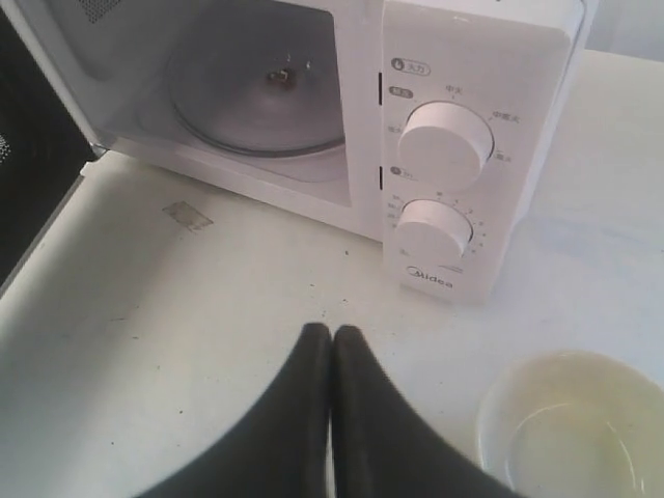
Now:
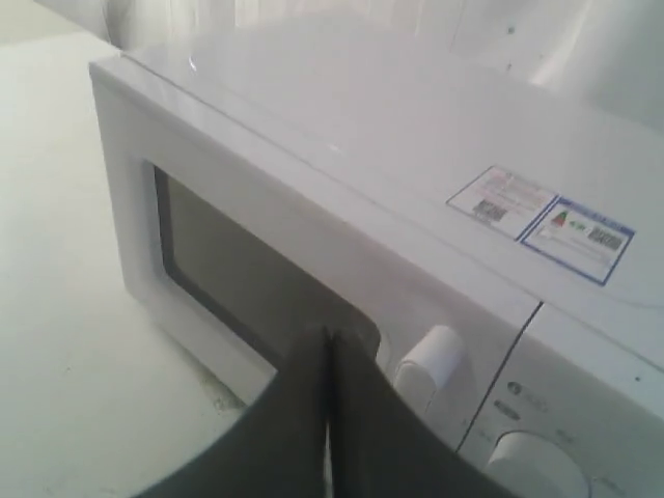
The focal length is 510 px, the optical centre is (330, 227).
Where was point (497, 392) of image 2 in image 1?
[387, 78]
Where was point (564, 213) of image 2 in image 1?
out of view
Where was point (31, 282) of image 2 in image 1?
out of view
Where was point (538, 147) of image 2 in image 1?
out of view
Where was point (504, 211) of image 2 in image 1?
out of view
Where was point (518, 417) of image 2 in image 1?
[411, 93]
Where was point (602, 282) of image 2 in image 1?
out of view
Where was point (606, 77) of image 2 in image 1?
out of view
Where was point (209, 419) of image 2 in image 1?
[188, 241]
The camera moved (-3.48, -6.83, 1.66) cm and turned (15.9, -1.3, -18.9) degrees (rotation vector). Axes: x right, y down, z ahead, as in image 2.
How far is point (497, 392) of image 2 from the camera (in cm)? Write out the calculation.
In image 1: (387, 78)
Lens distortion: small
Without the rotation = (387, 78) rotated by (-15.9, 1.3, 18.9) degrees = (417, 248)
Shift in y = 248 − 392 = -144 px
Pixels from centre = 248 − 227 = 21 px
Depth = (focal length × move down − pixels from centre × move ahead) ÷ shift = (510 × (-6.83) − 21 × 1.66) ÷ (-144) = (-3483.3 − 34.86) ÷ (-144) = -3518.16 ÷ (-144) = 24.4 cm
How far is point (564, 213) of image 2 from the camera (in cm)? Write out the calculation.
In image 1: out of view, so can't triangulate
Depth ≈ 30.0 cm
